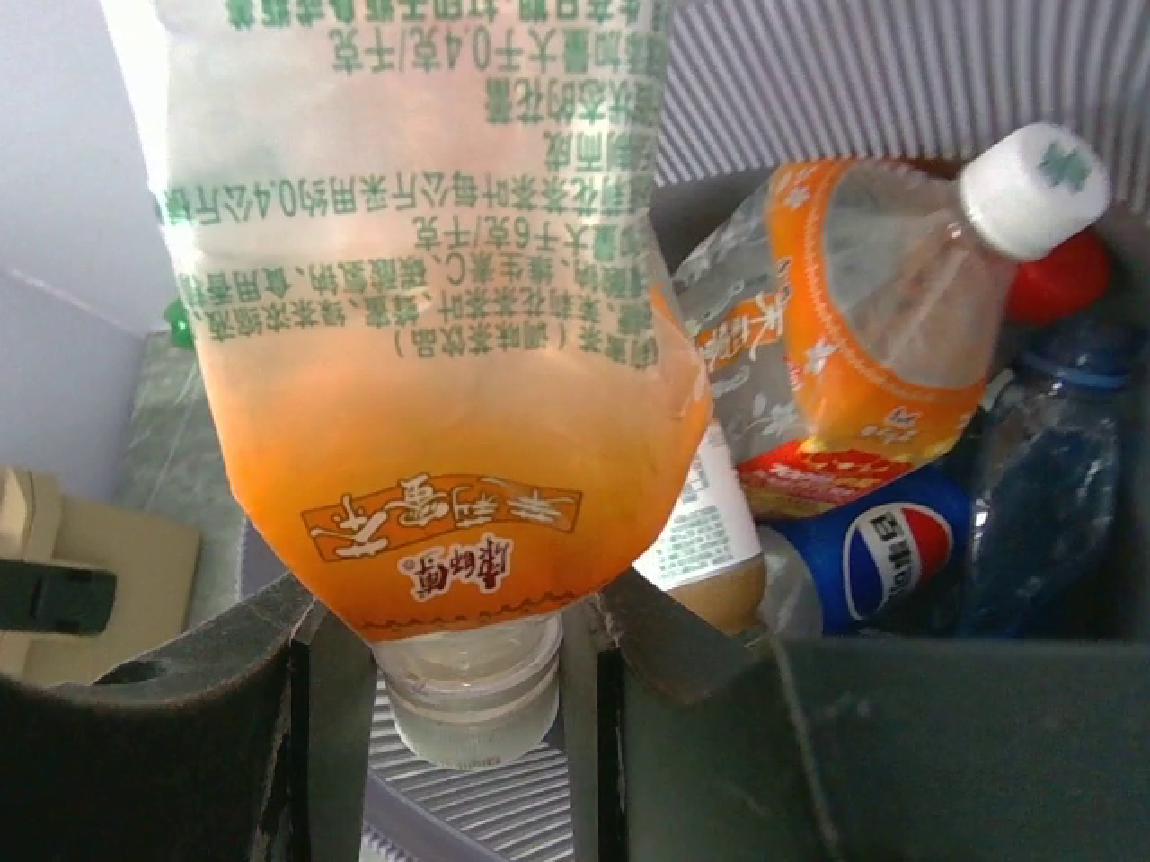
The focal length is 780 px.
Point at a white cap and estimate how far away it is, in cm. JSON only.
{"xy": [1032, 187], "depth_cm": 18.9}
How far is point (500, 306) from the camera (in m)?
0.065
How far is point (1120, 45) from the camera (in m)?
0.169
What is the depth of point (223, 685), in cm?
6.5
